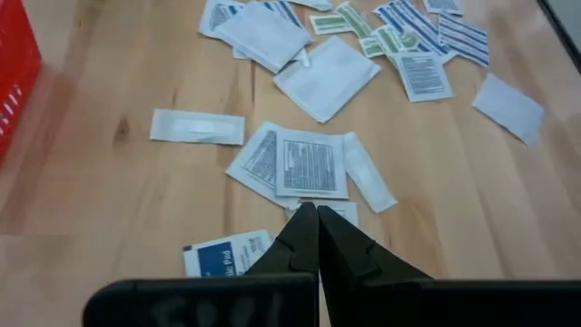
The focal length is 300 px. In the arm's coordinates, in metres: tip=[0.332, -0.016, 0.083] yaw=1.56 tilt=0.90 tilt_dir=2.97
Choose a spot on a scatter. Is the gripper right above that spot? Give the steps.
Scatter: pixel (309, 163)
Going straight down, the gripper lands at: (286, 262)
Error right in the image ≈ 0.013 m
Error up in the image ≈ 0.065 m
Image right, in the arm's axes = (cos(yaw), sin(yaw)) = (cos(1.56), sin(1.56)) = (0.011, 1.000)
Image up, in the arm's axes = (-sin(yaw), cos(yaw)) = (-1.000, 0.011)
Move = error right × image right + error up × image up = 0.013 × (0.011, 1.000) + 0.065 × (-1.000, 0.011) = (-0.065, 0.014) m
New position = tip + move = (0.332, -0.016) + (-0.065, 0.014) = (0.267, -0.002) m
Distance to move = √((-0.065)² + 0.014²) = 0.066 m
Lined up (within 0.02 m)? 0.066 ≥ 0.02, so no
